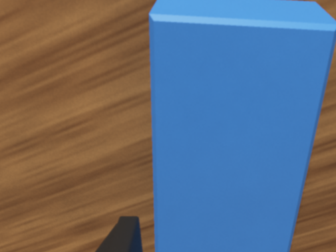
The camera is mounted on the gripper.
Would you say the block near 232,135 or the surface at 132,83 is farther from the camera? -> Of the block near 232,135 and the surface at 132,83, the one farther from the camera is the surface at 132,83.
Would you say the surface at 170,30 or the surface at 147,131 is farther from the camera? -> Of the surface at 170,30 and the surface at 147,131, the one farther from the camera is the surface at 147,131.
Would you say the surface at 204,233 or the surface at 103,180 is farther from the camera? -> Of the surface at 204,233 and the surface at 103,180, the one farther from the camera is the surface at 103,180.
